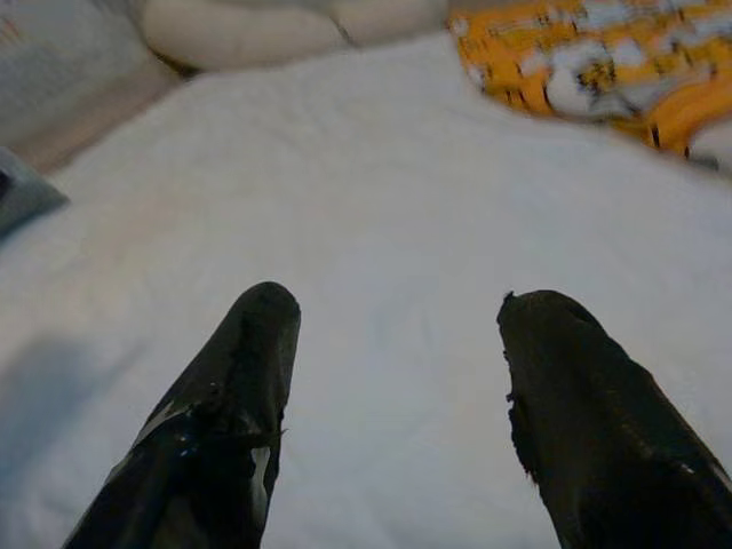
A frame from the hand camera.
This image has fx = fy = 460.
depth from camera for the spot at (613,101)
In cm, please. 52.4
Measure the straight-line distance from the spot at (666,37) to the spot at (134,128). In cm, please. 95.6
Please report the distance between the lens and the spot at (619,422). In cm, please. 6.2
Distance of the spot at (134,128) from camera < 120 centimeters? Yes
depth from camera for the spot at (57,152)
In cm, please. 85.2
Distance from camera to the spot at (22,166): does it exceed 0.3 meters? Yes
